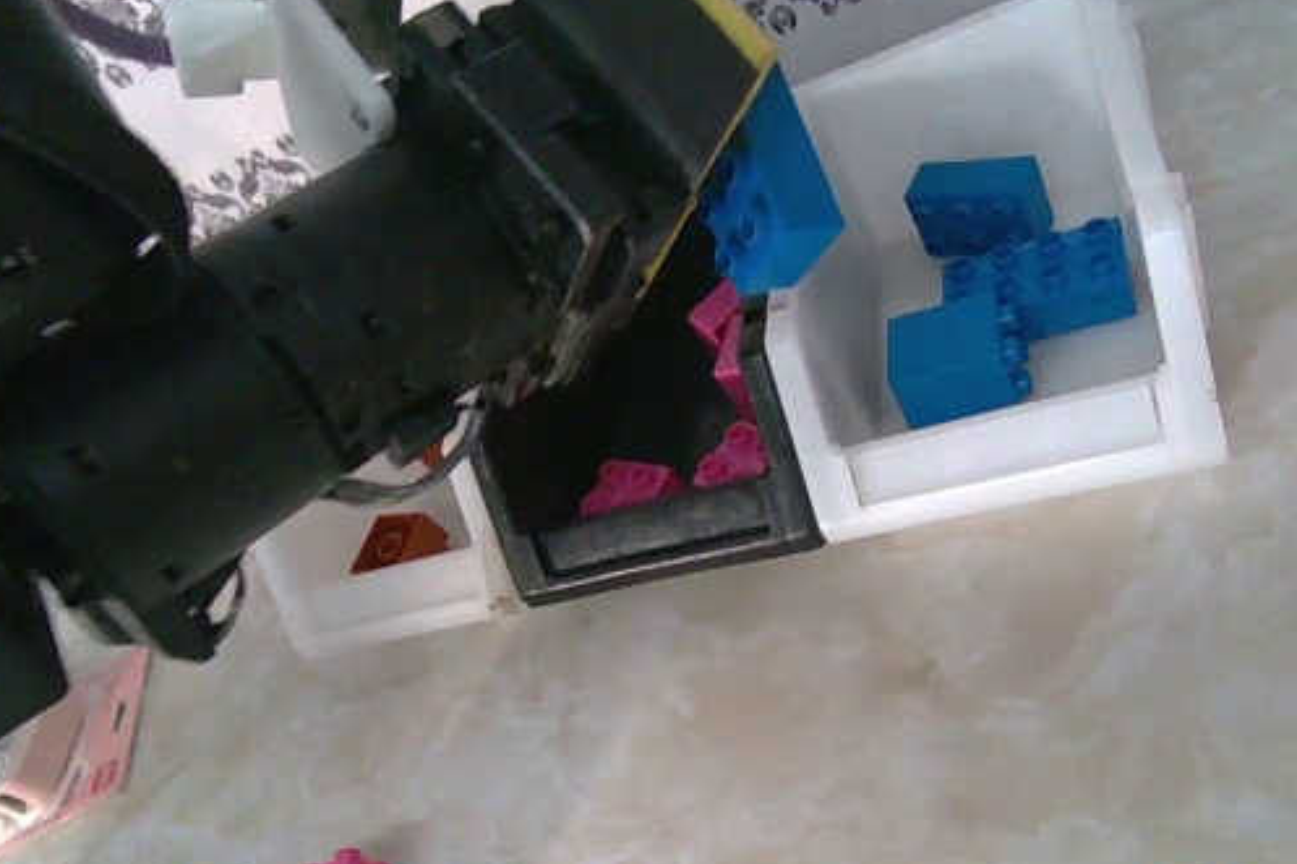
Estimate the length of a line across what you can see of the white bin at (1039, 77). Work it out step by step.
Actual size ≈ 12.0 cm
Edges: (780, 293), (1189, 208)
Size in the image = √((1189 − 780)² + (293 − 208)²) = 418 px
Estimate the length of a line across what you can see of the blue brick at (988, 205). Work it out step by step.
Actual size ≈ 5.1 cm
Edges: (912, 212), (1050, 201)
Size in the image = √((1050 − 912)² + (212 − 201)²) = 138 px
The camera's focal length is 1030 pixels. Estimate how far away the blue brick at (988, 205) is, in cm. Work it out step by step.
Distance from the camera = focal length × actual size / size in the image = 1030 × 5.1 / 138 = 38.1 cm
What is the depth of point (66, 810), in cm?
50.8
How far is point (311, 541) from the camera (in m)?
0.447
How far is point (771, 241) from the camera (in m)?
0.263
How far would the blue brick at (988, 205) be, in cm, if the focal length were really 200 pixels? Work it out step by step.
Distance from the camera = focal length × actual size / size in the image = 200 × 5.1 / 138 = 7.4 cm
